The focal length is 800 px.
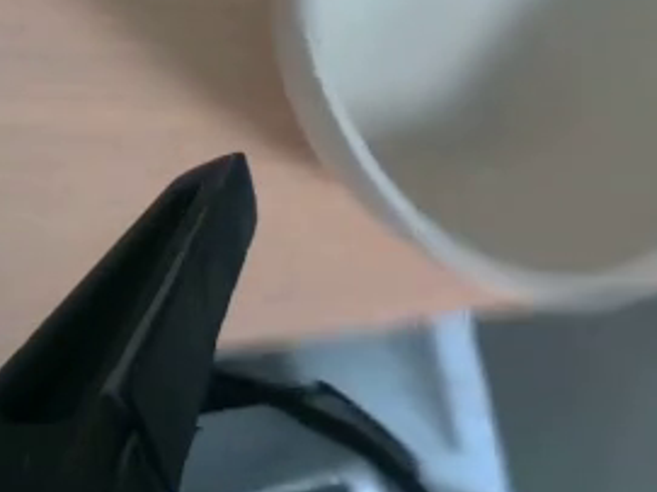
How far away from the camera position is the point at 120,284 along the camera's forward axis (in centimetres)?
10.5

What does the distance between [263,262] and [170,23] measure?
0.253 ft

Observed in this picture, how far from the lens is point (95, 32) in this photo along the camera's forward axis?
0.785ft

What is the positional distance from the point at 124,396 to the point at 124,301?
1.6 cm

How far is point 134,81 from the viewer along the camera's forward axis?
24.3 centimetres

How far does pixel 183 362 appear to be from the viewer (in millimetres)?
109

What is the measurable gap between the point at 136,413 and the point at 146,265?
0.070ft

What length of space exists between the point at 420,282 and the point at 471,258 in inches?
3.35

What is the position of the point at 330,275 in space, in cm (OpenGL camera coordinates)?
(0.2, -0.9, -26.4)

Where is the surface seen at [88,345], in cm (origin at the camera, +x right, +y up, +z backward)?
(-2.7, -1.1, -9.9)

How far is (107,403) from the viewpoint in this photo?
89 mm

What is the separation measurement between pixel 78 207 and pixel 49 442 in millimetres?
158

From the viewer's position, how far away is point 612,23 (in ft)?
0.849

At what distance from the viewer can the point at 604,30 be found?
26.0 cm

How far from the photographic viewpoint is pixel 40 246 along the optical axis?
0.754ft

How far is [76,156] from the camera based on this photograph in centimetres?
23.5

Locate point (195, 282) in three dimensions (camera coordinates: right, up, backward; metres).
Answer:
(-0.017, -0.005, -0.113)
